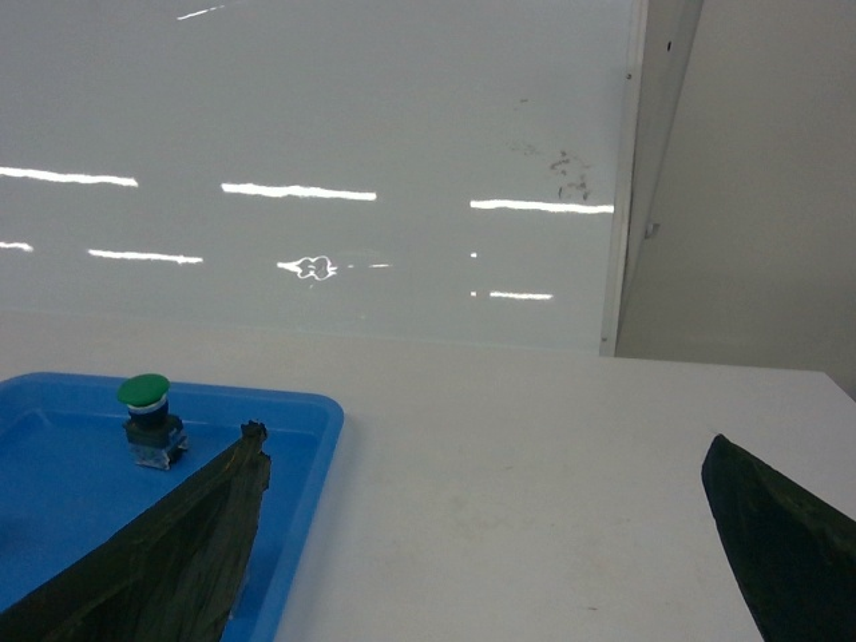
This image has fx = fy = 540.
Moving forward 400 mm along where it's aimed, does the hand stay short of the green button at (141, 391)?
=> Nope.
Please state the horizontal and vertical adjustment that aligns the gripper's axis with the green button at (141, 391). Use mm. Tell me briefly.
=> Shift 242 mm left and 177 mm down.
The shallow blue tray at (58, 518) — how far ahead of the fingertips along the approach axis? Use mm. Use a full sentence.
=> The gripper's remaining advance to be level with the shallow blue tray at (58, 518) is 193 mm.
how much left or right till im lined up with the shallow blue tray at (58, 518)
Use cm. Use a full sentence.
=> The side offset from the fingertips to the shallow blue tray at (58, 518) works out to 29.6 cm left.
